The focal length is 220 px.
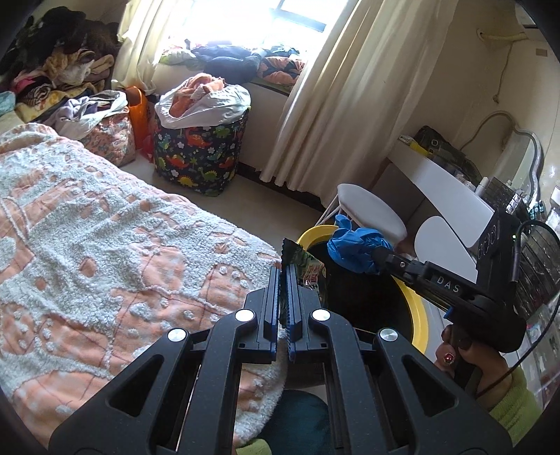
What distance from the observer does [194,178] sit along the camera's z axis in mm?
1064

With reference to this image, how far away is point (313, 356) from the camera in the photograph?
65 millimetres

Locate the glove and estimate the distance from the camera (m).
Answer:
(353, 248), 0.218 m

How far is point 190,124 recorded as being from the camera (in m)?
0.854

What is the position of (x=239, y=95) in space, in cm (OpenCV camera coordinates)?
(-20.0, -64.0, 93.9)

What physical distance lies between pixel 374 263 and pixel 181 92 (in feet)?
3.603

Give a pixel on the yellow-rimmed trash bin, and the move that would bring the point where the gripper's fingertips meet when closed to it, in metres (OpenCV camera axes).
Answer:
[416,315], offset (0.237, 0.126, 0.162)

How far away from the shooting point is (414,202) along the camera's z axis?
130.9 cm

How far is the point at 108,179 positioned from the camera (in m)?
0.254

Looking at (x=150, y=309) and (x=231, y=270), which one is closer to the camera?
(x=150, y=309)

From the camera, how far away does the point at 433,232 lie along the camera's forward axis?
0.620m

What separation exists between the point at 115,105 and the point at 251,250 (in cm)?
126.0

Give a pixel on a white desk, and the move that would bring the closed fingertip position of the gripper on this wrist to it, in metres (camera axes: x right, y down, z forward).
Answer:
(444,189), offset (0.614, -0.161, 0.495)

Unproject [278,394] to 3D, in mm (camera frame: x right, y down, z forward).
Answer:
(-1, 189, 182)

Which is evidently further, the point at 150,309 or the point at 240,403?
the point at 150,309

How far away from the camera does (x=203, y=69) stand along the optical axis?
3.612 ft

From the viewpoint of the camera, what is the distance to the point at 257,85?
3.684ft

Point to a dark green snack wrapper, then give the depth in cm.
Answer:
(303, 264), 13.1 cm

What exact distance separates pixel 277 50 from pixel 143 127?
1.052 metres

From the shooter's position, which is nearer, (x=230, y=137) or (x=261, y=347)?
(x=261, y=347)

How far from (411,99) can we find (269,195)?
1.101m
